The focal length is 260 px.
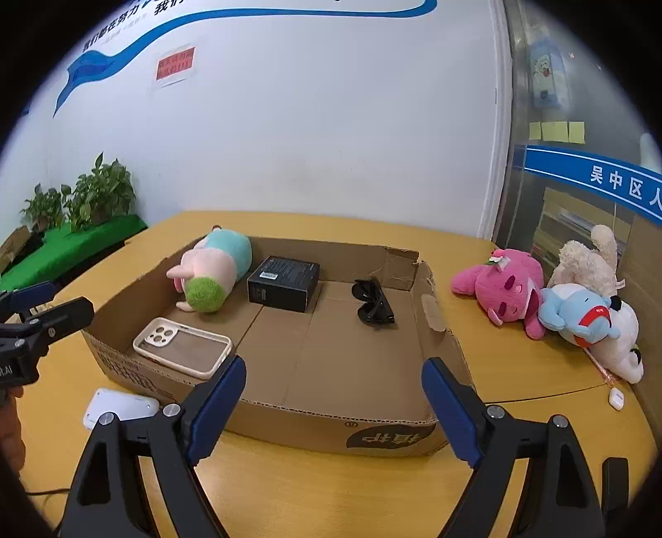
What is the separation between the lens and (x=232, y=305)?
405mm

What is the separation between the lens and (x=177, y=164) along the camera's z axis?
0.899 m

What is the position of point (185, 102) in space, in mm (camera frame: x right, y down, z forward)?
(-639, -800, 753)

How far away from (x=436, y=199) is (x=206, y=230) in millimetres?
845

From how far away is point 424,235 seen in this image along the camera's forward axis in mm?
847

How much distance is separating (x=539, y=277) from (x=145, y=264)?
96.5cm

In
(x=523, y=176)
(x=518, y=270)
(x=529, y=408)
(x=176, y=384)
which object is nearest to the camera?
(x=176, y=384)

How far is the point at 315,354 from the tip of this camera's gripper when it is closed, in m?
0.207

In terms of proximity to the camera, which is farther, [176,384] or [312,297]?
[312,297]

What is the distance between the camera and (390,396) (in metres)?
0.273

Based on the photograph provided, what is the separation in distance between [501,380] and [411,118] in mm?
877

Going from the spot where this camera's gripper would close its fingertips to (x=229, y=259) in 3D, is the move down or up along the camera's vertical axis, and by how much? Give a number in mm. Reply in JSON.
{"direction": "up", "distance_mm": 81}

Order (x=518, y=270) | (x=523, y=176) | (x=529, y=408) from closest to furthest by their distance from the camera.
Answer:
(x=529, y=408) < (x=518, y=270) < (x=523, y=176)

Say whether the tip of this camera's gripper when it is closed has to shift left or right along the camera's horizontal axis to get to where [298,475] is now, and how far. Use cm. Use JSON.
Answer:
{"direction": "left", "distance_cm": 3.2}

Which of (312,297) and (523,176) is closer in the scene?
(312,297)

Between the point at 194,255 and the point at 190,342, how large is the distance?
0.141 m

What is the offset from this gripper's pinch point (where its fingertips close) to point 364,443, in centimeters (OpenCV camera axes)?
(2.6, 9.6, 5.6)

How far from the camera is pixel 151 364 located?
0.874 ft

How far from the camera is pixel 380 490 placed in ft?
0.580

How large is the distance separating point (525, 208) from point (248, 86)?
1.183 metres

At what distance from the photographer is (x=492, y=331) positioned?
0.391 metres

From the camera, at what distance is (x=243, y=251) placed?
1.420 feet

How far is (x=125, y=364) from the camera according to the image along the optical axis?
0.188m

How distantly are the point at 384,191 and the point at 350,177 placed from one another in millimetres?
138

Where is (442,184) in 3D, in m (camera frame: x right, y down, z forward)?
(0.423, -0.391, 0.856)

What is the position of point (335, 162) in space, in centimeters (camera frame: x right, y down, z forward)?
(1.0, -46.1, 86.5)

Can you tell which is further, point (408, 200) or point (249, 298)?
point (408, 200)
